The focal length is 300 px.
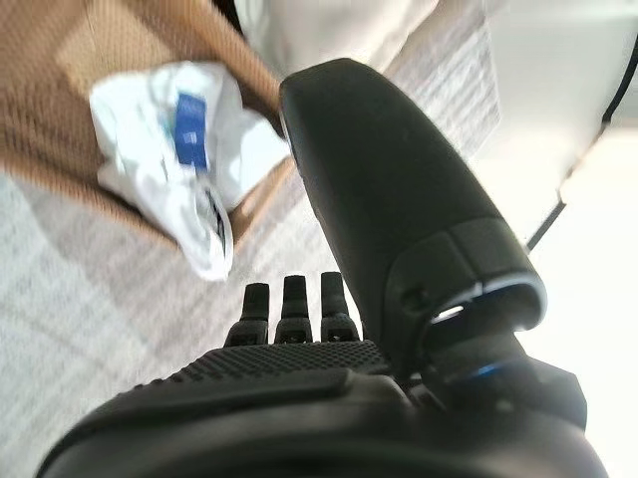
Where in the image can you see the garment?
(188, 165)

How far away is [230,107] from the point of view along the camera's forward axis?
54.3cm

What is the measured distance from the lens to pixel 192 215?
526 mm
